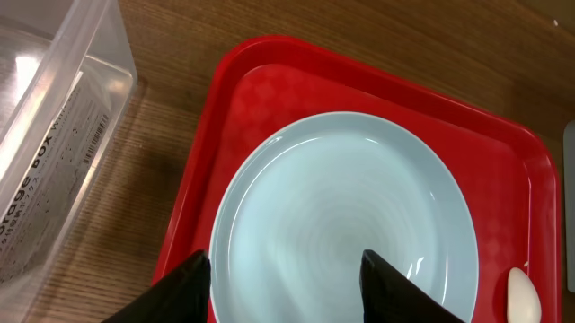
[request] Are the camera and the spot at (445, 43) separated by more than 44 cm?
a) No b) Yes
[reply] a
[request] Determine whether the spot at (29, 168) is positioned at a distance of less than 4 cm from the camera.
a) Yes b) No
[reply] b
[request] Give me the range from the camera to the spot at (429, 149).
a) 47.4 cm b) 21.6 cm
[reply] b
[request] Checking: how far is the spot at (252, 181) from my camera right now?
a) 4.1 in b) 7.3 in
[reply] b
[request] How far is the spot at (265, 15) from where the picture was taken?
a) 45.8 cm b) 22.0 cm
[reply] b
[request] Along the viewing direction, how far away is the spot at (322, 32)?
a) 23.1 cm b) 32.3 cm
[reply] a
